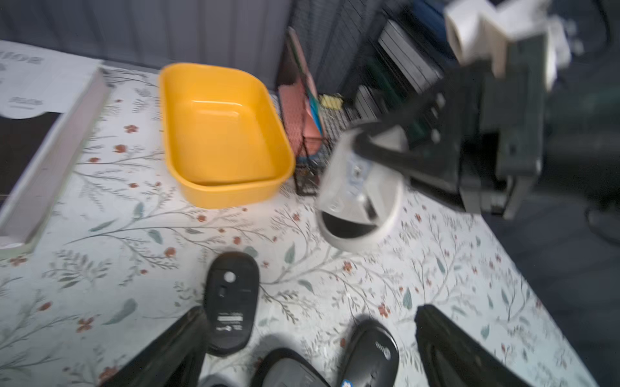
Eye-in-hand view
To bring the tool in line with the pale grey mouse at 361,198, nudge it right.
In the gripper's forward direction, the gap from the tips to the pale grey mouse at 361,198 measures 2.8 in.
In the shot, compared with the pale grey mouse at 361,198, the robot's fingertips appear lower.
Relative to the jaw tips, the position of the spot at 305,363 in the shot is lower.
